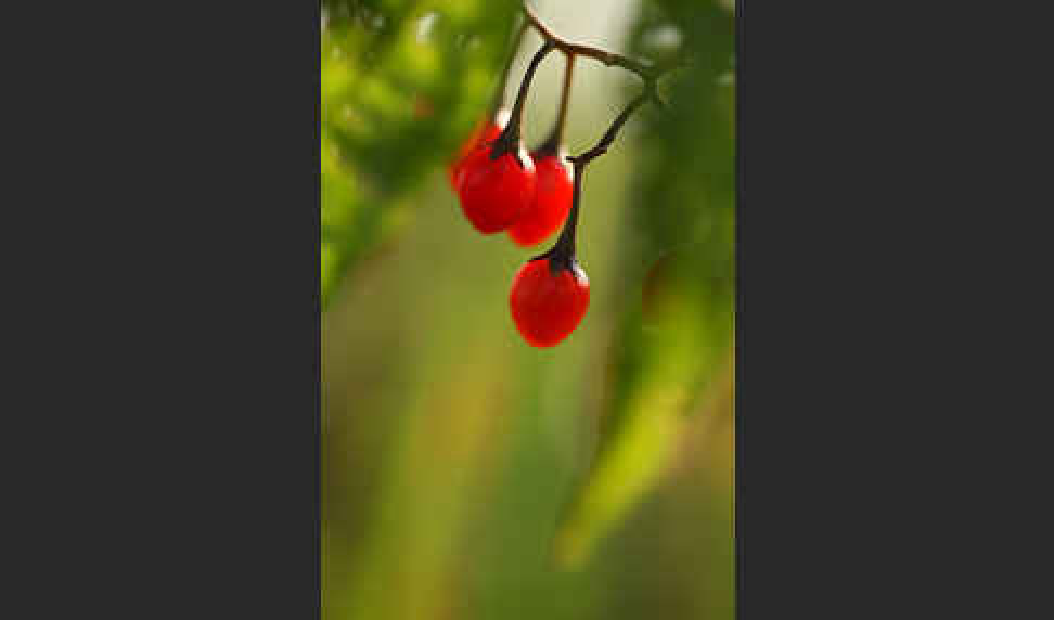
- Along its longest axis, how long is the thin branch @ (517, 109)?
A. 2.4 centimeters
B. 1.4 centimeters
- B. 1.4 centimeters
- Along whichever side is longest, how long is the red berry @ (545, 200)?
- 1.1 centimeters
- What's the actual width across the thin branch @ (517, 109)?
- 0.1 centimeters
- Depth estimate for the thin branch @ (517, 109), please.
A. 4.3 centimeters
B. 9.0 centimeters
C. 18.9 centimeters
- C. 18.9 centimeters
